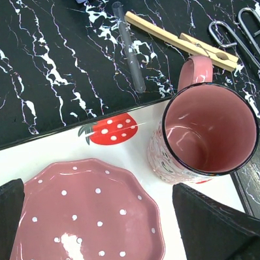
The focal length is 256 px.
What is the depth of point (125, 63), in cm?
37.6
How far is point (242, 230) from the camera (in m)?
0.079
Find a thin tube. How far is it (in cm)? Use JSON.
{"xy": [129, 55], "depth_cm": 37.6}
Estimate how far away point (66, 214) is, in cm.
32.3
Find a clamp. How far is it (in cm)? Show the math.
Position in the image: (180, 41)
Edge pixels: (124, 16), (237, 65)
Apparent size = √((237 - 124)² + (65 - 16)²) = 123 px
Real size ≈ 17.8 cm
Depth = focal length · real size / apparent size = 256 · 17.8 / 123 = 37.0 cm
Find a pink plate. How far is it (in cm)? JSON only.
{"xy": [89, 224], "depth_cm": 32.0}
